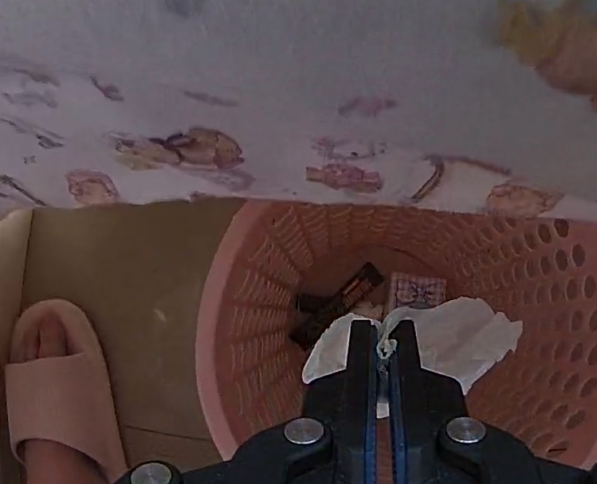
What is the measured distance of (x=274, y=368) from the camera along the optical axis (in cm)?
36.1

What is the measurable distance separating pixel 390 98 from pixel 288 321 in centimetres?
38.9

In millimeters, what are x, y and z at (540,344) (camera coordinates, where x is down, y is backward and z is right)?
(77, -317, 172)

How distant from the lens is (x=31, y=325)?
41.7cm

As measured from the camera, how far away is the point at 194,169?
145 millimetres

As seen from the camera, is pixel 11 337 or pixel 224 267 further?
pixel 11 337

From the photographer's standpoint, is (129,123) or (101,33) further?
(129,123)

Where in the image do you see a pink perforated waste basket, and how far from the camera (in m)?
(571, 312), 0.282 m

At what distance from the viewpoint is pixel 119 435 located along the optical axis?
428 mm

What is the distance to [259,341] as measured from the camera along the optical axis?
329mm

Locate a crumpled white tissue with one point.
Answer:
(474, 337)

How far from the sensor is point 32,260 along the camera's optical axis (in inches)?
17.88

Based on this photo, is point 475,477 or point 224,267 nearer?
point 475,477

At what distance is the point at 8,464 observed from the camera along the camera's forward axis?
15.23 inches

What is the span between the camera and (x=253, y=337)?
0.31 metres

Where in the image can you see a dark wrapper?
(335, 306)

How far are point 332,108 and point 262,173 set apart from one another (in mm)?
86

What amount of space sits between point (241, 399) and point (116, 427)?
0.772 feet

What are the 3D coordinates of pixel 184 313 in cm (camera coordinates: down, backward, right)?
(6.7, -44.9, -10.8)

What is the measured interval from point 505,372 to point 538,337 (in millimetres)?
52
